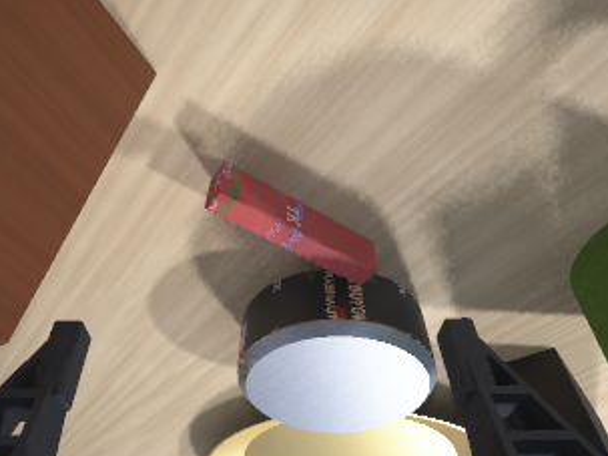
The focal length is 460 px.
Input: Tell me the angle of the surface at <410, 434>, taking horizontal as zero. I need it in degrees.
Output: 0
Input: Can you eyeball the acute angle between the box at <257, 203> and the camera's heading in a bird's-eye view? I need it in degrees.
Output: 53
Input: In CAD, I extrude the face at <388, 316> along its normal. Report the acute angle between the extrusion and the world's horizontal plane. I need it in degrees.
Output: 1
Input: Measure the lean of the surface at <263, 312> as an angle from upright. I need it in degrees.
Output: 0
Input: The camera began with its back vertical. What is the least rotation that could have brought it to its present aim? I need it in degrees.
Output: 47
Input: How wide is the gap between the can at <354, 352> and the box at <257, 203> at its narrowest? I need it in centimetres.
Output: 0.4
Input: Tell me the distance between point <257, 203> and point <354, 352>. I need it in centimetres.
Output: 7.1
